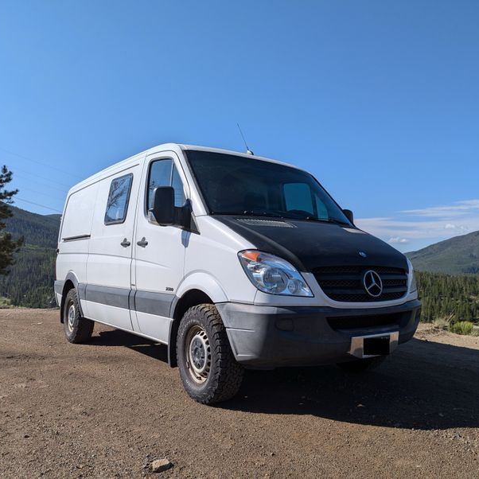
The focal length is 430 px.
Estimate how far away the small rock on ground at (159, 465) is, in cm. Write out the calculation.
Opposite edges: (150, 469), (171, 462)
Physical size: about 14.0 cm
Size in pixels = sqrt((171 - 150)^2 + (469 - 462)^2) = 22 px
Depth = focal length * physical size / size in pixels = 430 * 14.0 / 22 = 273.6 cm
